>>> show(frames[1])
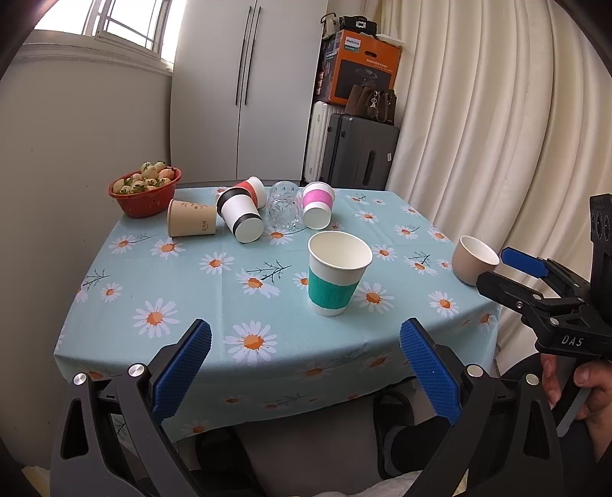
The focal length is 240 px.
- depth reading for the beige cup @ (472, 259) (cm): 35.8
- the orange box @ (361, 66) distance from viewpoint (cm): 109.9
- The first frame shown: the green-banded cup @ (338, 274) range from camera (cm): 25.0
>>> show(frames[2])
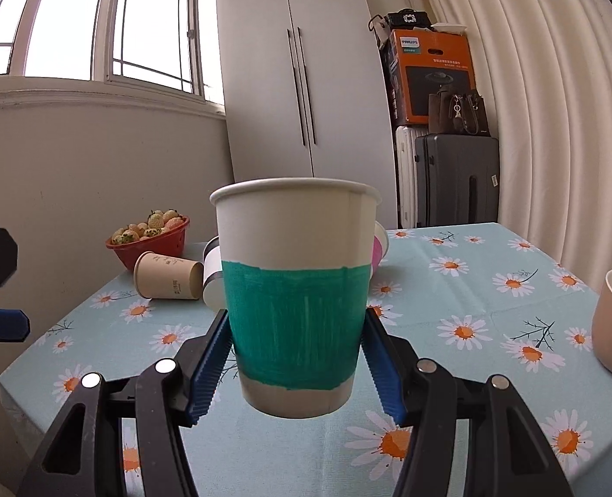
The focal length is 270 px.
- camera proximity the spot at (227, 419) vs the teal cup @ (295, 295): teal cup @ (295, 295)
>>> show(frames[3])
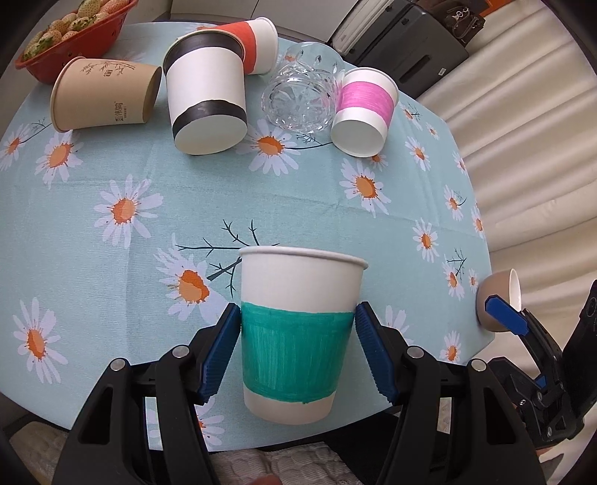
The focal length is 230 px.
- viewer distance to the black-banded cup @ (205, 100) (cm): 11.5
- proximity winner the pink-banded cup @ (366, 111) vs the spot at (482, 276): pink-banded cup @ (366, 111)
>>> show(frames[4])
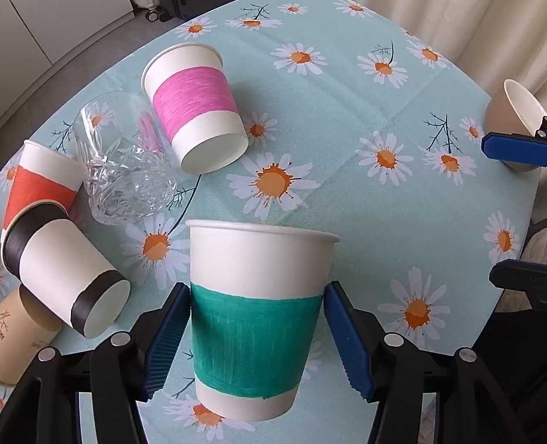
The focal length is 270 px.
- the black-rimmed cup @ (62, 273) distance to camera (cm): 13.1
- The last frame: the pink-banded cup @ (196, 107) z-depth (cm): 16.7
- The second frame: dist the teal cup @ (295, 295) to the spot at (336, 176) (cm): 156.6
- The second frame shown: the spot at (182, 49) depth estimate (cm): 107.1
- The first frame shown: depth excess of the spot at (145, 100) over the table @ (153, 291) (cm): 55.4
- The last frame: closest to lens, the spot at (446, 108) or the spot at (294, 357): spot at (294, 357)
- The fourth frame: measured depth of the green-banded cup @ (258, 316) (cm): 9.8
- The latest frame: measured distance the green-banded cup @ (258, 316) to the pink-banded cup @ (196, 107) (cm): 14.1
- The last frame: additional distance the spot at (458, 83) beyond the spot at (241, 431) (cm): 11.1
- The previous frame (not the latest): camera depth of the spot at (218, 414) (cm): 12.2
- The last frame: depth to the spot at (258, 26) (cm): 28.2
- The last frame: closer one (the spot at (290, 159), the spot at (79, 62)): spot at (290, 159)
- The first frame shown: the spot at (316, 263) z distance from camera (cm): 25.4
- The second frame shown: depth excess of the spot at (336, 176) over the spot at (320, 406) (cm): 147.9
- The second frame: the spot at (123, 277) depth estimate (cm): 43.4
